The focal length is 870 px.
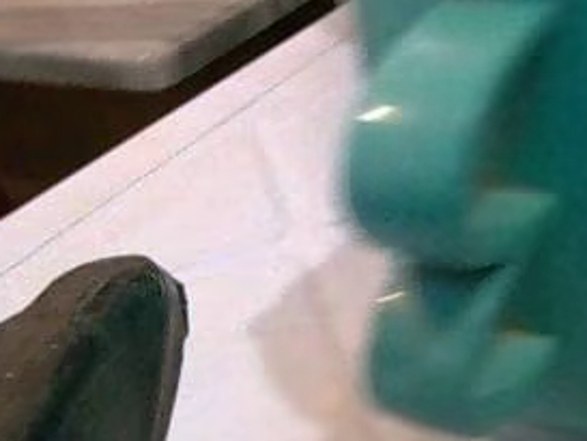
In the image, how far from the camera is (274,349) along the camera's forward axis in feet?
0.64

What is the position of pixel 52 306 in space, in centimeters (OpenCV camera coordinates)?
(-2.2, 0.8, 8.5)

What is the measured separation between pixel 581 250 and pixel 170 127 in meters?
0.23

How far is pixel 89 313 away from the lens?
0.271 ft

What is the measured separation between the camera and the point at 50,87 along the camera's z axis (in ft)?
1.44

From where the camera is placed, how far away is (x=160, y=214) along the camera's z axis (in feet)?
0.87

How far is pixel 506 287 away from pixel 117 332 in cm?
5.1

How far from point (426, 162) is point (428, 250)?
0.01 m

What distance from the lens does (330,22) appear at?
0.41 meters

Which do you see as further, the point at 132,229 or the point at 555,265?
the point at 132,229

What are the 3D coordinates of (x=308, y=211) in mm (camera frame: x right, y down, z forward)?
(5, -3, 251)

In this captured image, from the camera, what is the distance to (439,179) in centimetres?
9.2

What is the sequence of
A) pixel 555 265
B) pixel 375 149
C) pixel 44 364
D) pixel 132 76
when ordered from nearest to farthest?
pixel 44 364
pixel 375 149
pixel 555 265
pixel 132 76

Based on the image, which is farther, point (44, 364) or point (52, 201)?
point (52, 201)

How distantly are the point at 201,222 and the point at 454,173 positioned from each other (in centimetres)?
17.0

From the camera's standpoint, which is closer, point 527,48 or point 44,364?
point 44,364

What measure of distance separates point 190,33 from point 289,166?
0.530 ft

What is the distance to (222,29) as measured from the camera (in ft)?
1.42

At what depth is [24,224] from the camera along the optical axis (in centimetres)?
27.3

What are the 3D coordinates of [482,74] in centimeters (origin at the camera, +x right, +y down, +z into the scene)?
(2.1, -1.6, 9.7)

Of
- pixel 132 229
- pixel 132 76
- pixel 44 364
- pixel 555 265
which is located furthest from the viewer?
pixel 132 76

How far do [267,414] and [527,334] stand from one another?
0.07 m

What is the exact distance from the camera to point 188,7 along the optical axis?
1.490 ft
